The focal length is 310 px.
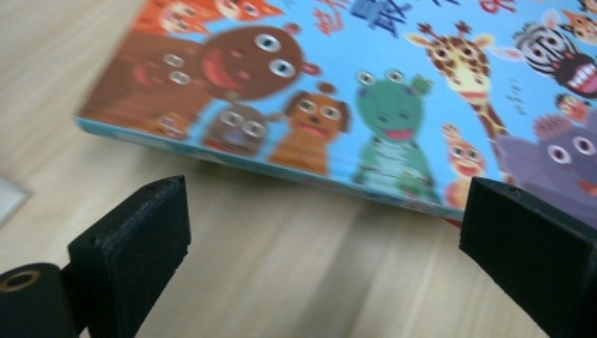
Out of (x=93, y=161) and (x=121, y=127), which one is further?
(x=93, y=161)

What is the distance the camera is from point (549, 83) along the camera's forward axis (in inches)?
5.89

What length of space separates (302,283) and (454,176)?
0.077 metres

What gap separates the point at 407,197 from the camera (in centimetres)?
11.8

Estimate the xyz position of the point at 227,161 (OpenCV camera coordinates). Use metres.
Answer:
(-0.027, -0.003, 0.115)

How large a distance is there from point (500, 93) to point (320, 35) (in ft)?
0.288

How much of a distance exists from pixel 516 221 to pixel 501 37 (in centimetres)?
13.5

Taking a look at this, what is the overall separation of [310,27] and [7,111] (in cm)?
15.4

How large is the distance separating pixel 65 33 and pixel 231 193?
0.136 metres

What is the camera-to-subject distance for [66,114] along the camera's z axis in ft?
0.503

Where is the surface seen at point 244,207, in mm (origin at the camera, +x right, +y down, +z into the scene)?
(-26, 18, 146)

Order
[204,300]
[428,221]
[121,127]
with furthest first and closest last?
[428,221], [204,300], [121,127]

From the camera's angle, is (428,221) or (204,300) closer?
(204,300)

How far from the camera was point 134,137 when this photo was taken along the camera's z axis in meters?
0.106

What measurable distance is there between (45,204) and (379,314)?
0.157 metres

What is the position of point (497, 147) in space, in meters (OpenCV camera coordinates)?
(0.082, -0.009, 0.124)

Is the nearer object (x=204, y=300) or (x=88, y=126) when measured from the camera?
(x=88, y=126)

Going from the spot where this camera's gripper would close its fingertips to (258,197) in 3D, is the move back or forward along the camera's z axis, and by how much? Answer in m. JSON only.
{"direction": "forward", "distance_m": 0.035}

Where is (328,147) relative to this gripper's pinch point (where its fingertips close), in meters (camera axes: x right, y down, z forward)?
(0.001, -0.015, -0.003)

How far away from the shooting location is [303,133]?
11.2 centimetres

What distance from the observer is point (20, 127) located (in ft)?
0.486

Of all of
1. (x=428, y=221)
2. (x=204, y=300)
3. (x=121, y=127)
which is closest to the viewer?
(x=121, y=127)

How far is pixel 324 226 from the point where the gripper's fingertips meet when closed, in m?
0.039

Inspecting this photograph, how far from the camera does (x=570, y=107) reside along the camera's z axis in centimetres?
14.3

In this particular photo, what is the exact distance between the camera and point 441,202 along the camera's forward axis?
4.21 inches

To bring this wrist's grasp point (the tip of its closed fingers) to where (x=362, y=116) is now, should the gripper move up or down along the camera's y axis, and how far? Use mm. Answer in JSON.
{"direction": "up", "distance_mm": 28}

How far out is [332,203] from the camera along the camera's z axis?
5.96 inches
